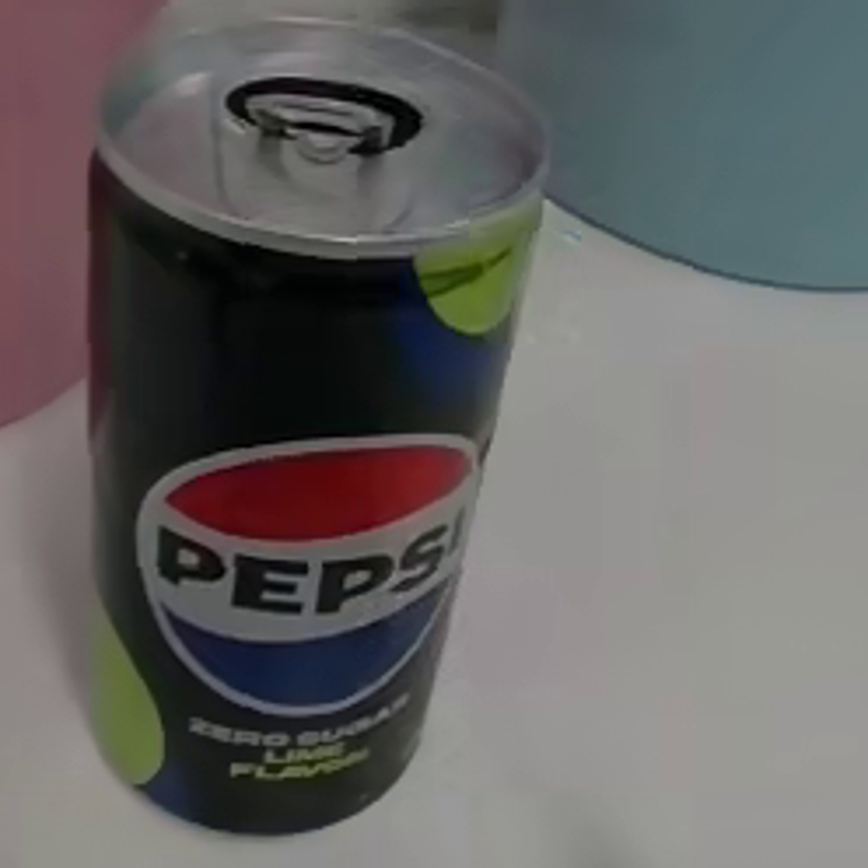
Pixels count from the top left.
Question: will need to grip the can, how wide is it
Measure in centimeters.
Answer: 5.0

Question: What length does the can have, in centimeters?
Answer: 11.2

